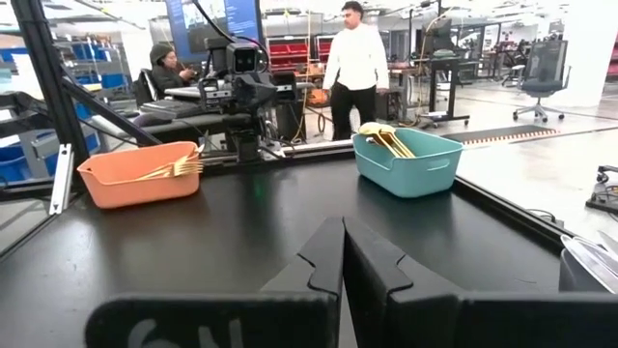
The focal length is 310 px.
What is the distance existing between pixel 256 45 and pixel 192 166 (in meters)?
0.253

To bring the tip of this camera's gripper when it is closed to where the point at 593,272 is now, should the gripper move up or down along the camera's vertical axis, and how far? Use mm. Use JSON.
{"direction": "down", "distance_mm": 54}

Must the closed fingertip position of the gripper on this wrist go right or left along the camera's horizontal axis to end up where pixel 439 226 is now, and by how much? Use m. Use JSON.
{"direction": "right", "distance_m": 0.165}

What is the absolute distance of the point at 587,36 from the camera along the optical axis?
383.1 cm

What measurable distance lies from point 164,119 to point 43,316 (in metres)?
0.729

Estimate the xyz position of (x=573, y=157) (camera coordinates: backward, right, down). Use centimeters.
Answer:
(-262.8, 220.5, -15.1)

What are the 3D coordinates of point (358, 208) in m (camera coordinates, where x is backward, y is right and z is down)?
(-0.498, 0.072, 0.053)

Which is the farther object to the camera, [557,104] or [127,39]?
[557,104]

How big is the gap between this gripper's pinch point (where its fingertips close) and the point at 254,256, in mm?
306

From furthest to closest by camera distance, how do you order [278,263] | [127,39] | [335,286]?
[127,39]
[278,263]
[335,286]

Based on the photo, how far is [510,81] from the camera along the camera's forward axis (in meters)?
4.591

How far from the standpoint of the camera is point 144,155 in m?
0.663

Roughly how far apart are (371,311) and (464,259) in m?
0.343

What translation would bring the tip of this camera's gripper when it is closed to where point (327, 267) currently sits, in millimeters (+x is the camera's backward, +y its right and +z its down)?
(41, -7, 2)

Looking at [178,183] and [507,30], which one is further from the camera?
[507,30]

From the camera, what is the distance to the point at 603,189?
6.871 feet

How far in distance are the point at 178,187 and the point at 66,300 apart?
267 millimetres

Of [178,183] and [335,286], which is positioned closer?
[335,286]

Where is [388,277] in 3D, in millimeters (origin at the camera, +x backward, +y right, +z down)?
(-64, 15, 21)

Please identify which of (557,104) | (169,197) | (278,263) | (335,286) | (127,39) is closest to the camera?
(335,286)

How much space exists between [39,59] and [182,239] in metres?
0.457

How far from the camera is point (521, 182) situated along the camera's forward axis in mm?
2263

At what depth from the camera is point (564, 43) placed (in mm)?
3624

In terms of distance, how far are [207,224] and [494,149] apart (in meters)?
3.100

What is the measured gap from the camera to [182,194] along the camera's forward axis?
1.906 feet

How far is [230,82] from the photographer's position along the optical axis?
1.810ft

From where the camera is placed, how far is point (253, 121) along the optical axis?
0.704m
